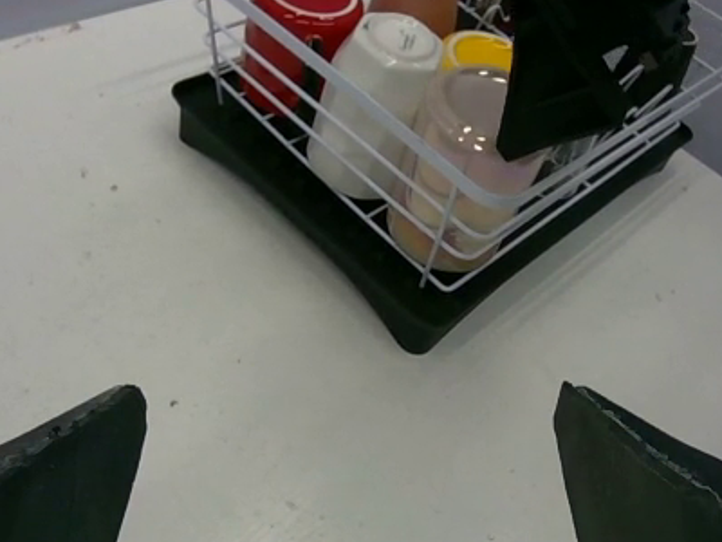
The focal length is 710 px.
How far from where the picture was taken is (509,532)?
429 millimetres

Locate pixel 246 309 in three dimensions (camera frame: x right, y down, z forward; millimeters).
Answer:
(-81, 28, 500)

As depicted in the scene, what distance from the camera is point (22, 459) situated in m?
0.101

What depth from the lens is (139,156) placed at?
22.76 inches

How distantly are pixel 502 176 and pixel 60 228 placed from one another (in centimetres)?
31.5

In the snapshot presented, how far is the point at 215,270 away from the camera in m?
0.517

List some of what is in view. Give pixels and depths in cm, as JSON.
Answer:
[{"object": "pinkish-brown mug", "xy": [464, 147], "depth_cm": 41.9}]

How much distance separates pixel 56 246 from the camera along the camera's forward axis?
0.502m

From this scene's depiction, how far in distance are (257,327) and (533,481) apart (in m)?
0.214

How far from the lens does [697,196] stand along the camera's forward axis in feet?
2.341

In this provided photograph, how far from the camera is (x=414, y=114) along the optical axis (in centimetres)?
46.6

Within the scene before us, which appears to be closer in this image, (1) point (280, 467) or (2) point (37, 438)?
(2) point (37, 438)

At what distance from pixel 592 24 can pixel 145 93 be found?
1.399 ft

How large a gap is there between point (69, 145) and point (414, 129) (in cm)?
28.5

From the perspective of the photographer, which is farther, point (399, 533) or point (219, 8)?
point (219, 8)

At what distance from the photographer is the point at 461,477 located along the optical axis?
1.468 feet

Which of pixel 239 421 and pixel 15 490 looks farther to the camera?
pixel 239 421

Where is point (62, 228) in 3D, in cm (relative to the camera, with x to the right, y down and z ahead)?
(-21.5, -3.0, 51.3)
